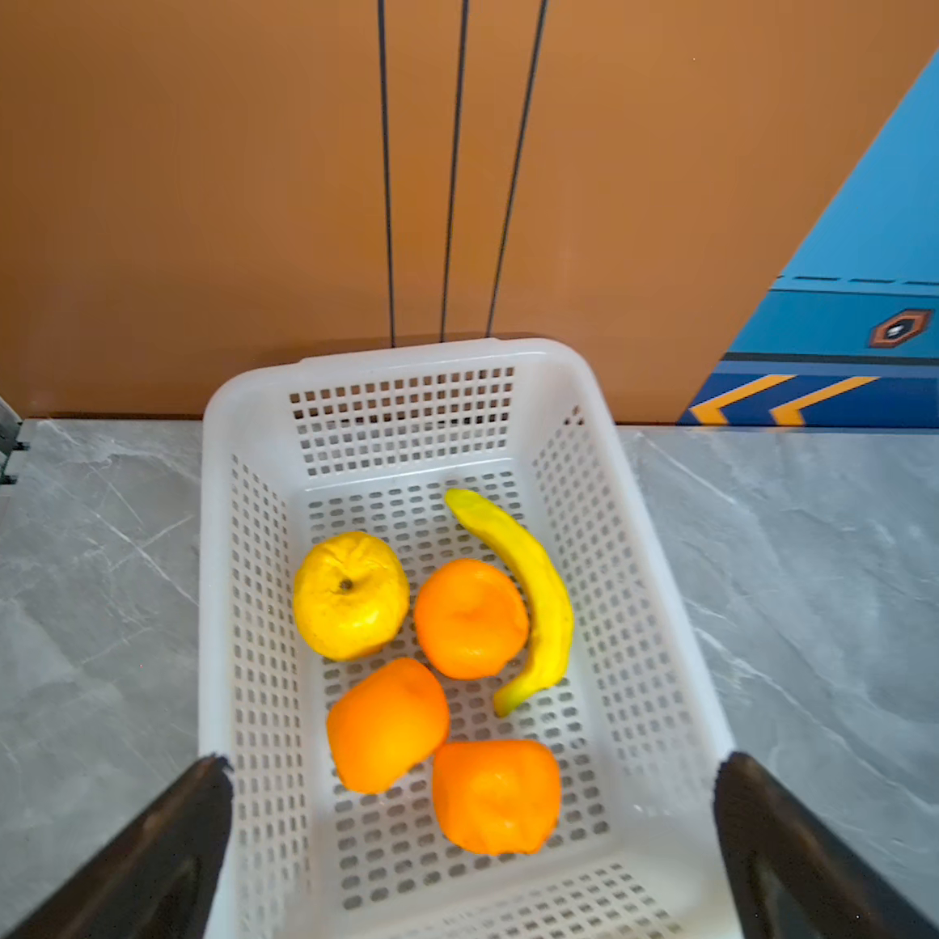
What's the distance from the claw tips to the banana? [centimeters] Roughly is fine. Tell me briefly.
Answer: My estimate: 32 centimeters.
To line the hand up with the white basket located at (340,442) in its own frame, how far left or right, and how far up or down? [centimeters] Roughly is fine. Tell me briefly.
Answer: The gripper should go 10 centimeters left and 8 centimeters down.
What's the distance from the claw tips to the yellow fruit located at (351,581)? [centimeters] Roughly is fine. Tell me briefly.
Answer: My estimate: 26 centimeters.
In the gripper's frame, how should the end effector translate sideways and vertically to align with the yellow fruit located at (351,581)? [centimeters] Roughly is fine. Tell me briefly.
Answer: Move the gripper 8 centimeters left and 12 centimeters down.
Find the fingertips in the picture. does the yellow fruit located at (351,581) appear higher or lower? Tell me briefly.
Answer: In the picture, the yellow fruit located at (351,581) appears higher than the fingertips.
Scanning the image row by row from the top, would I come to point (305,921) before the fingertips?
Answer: No.
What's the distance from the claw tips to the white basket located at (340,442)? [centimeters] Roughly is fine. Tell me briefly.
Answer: My estimate: 34 centimeters.
